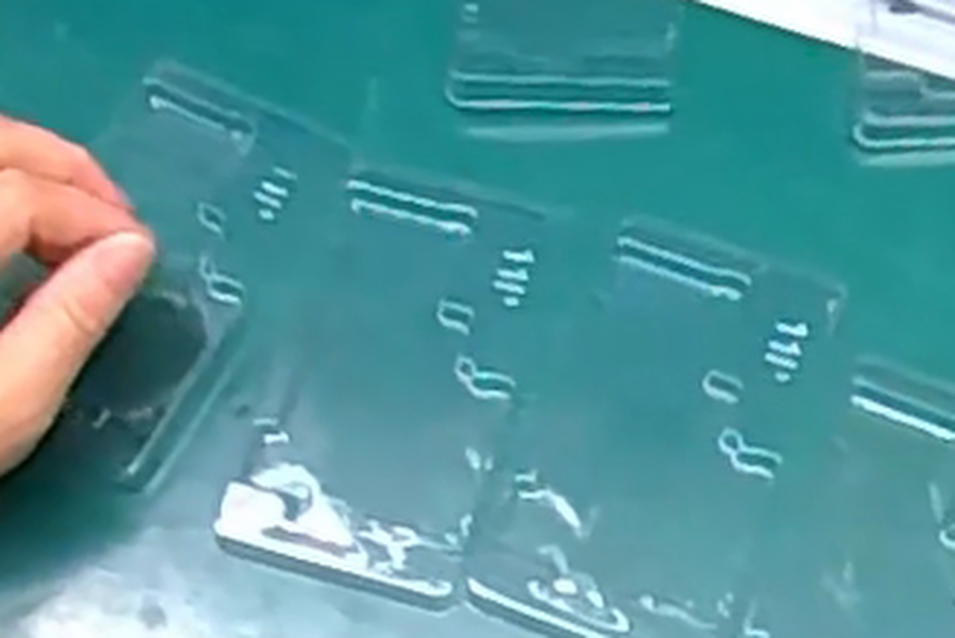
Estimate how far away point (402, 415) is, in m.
0.48
